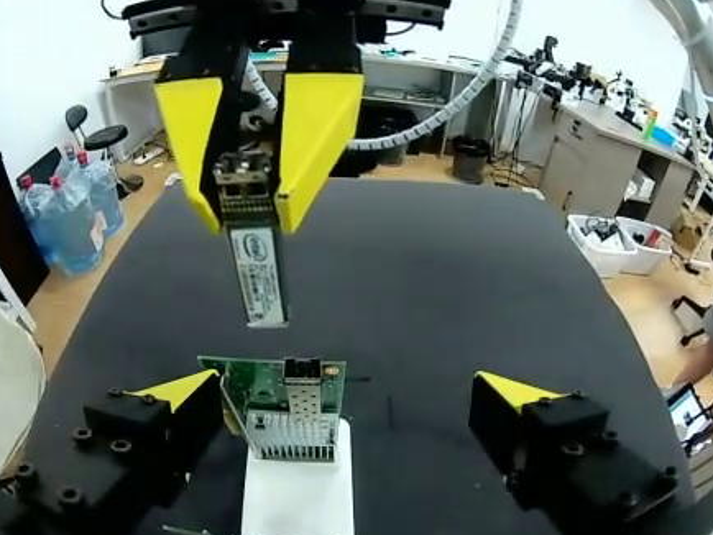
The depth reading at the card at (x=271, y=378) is 15.0 centimeters.
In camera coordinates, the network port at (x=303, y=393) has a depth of 14.8 centimeters.
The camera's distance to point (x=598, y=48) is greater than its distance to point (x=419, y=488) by 178.8 centimeters.
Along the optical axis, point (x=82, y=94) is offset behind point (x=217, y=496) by 140.9 centimeters.
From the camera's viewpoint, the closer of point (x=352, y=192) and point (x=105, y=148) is point (x=352, y=192).
